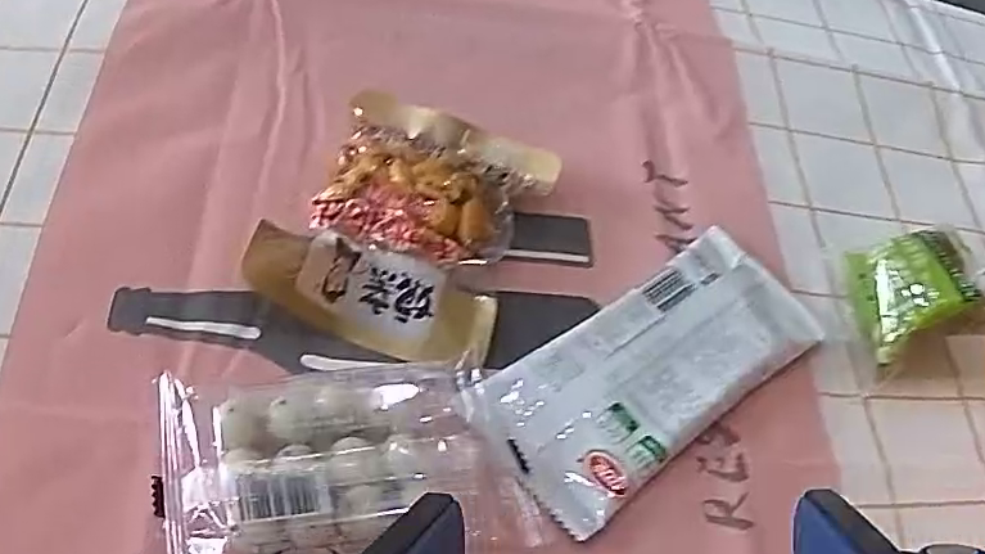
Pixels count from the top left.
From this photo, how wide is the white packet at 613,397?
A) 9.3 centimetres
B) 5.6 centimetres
B)
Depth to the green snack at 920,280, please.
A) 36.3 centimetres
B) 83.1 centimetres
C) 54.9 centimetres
A)
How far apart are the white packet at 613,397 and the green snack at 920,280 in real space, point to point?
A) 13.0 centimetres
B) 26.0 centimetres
A)
